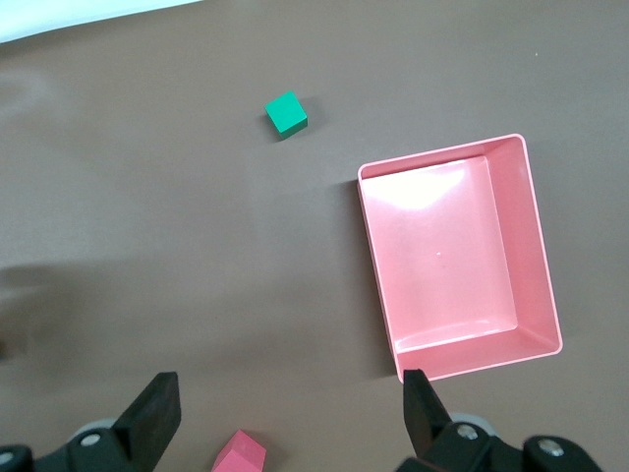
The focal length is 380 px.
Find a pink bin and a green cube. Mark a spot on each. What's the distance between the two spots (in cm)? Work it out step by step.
Pink bin: at (450, 213), depth ≈ 63.6 cm
Green cube: at (289, 118), depth ≈ 58.4 cm
Difference across the image ≈ 30.2 cm
Depth difference = 63.6 − 58.4 = 5.2 cm
Distance = √(difference across the image² + depth difference²) = √(30.2² + 5.2²) = 30.6 cm
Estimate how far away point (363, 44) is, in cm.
62.9
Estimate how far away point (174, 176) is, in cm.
63.5
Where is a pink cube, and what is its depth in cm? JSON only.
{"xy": [243, 454], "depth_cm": 59.0}
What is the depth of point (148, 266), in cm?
63.9
